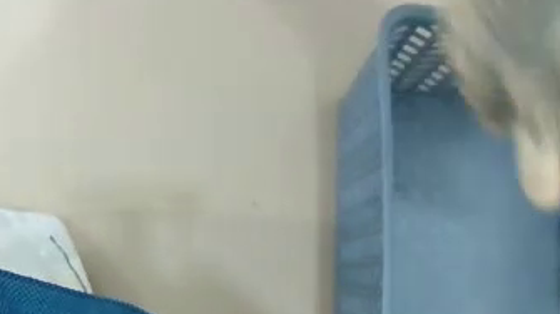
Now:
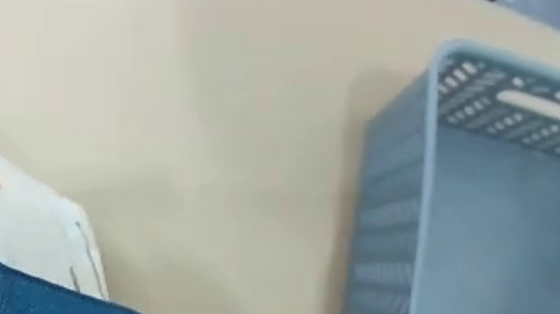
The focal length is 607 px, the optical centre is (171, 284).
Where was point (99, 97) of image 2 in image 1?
[69, 111]
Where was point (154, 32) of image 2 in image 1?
[115, 42]
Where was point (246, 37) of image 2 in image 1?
[204, 35]
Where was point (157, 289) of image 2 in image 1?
[145, 290]
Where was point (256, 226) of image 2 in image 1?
[235, 217]
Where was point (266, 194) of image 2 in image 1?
[241, 185]
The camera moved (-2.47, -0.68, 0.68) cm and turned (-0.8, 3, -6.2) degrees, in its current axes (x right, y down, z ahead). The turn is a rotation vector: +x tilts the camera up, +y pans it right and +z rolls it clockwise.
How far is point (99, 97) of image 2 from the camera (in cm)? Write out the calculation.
Match in image 1: (69, 111)
Lens distortion: too large to triangulate
Depth ≈ 32.1 cm
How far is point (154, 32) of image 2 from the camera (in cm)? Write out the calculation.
Match in image 1: (115, 42)
Lens distortion: too large to triangulate
Depth ≈ 31.8 cm
